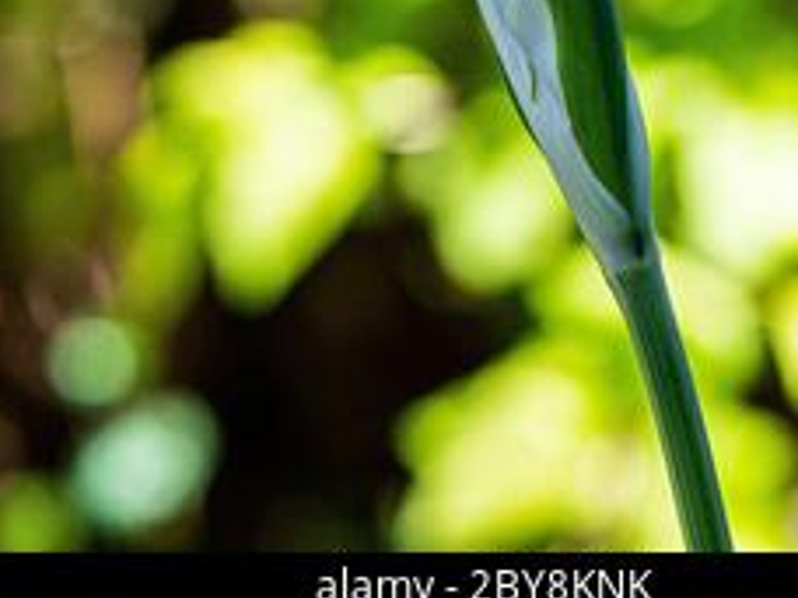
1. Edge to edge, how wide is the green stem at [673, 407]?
0.6 centimeters
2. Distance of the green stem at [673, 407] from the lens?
41.2 centimeters
